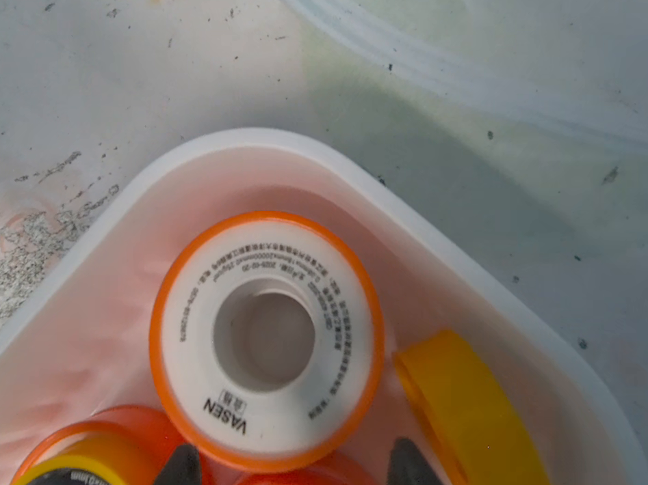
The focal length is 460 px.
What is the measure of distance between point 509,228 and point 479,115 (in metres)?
0.047

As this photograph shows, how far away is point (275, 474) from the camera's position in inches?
5.61

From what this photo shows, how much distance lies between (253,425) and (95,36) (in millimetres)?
194

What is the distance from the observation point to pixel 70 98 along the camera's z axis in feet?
0.701

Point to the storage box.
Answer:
(259, 137)

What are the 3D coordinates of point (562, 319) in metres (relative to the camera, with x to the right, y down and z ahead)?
(0.090, 0.026, 0.189)

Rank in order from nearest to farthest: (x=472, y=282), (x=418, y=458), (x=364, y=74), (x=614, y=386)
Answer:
(x=418, y=458)
(x=472, y=282)
(x=614, y=386)
(x=364, y=74)

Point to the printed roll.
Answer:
[265,341]

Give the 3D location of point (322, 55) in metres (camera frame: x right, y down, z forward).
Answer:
(-0.001, -0.082, 0.210)

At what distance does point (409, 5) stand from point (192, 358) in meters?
0.174

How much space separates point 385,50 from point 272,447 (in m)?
0.161

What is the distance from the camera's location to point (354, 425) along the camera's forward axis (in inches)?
5.42

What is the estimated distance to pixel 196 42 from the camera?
21.5cm

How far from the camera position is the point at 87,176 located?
20.8cm

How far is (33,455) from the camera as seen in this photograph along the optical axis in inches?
6.07

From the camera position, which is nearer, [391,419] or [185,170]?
[185,170]

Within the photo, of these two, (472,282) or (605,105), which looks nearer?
(472,282)

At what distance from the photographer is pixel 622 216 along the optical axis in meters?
0.194

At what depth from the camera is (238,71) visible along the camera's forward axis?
8.32 inches
